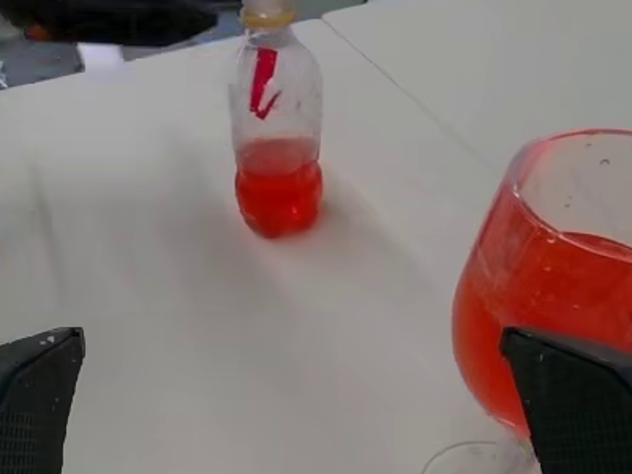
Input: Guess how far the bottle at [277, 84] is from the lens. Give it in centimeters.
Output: Maybe 36 centimeters.
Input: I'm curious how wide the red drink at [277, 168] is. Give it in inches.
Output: Maybe 2 inches.
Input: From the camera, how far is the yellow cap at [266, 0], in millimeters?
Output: Its depth is about 336 millimeters.
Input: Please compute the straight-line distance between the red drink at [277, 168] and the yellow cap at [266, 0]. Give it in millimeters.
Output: Looks like 100 millimeters.
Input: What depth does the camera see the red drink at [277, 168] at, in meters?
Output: The red drink at [277, 168] sits about 0.40 meters away.
